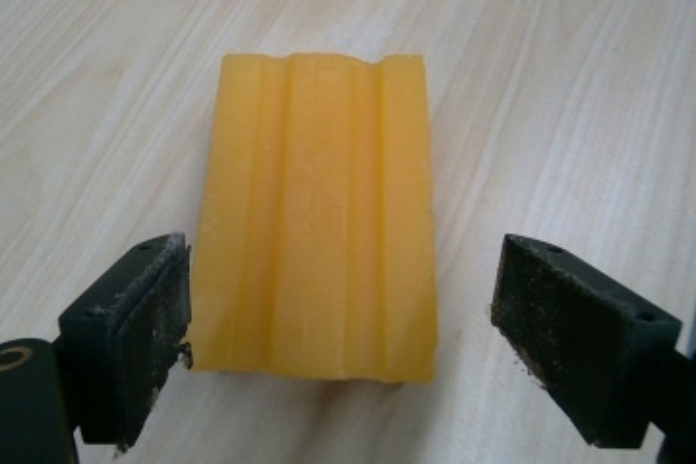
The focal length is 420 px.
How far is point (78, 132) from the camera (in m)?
0.18
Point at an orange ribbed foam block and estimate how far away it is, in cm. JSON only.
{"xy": [316, 289], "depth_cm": 12.0}
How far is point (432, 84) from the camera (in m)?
0.17
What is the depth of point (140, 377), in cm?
7.2
